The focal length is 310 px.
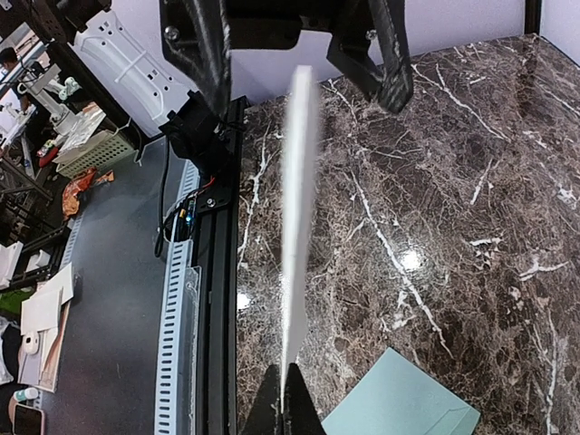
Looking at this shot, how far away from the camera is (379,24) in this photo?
10.4 cm

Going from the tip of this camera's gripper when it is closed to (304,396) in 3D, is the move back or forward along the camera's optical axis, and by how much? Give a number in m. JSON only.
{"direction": "back", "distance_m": 0.022}

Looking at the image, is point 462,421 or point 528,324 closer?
point 462,421

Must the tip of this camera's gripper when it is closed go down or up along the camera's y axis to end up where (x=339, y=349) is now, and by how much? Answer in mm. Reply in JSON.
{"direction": "down", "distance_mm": 89}

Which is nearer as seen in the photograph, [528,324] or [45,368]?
[528,324]

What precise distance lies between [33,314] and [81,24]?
1.964ft

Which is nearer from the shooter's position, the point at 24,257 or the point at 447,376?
the point at 447,376

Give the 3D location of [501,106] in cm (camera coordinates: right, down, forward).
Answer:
(35.2, -17.9, 38.9)

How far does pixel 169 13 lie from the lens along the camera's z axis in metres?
0.113

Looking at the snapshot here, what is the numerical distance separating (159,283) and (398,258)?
1.153 ft

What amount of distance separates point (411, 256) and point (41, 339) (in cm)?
70.9

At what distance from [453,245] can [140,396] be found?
0.455 metres

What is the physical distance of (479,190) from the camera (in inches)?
13.37

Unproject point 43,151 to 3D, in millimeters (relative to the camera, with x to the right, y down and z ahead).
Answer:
(-2111, -588, 2148)

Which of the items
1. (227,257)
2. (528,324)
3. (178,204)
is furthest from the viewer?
(178,204)

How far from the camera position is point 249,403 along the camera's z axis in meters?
0.309

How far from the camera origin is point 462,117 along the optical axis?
0.408m

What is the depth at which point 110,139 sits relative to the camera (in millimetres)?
676

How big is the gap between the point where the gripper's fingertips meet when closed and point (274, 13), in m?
0.166

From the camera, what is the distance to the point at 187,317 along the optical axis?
40.1cm

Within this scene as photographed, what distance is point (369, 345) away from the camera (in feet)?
0.985

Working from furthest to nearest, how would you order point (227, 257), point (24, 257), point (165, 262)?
point (24, 257), point (165, 262), point (227, 257)

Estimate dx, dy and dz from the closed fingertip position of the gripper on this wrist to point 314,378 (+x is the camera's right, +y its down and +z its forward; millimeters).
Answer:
(35, 120, 209)

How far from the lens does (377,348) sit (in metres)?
0.296

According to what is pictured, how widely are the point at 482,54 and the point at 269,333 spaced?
627 millimetres

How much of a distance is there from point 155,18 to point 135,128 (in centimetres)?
28.6

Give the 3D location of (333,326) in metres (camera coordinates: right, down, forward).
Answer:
(0.058, 0.120, 0.327)
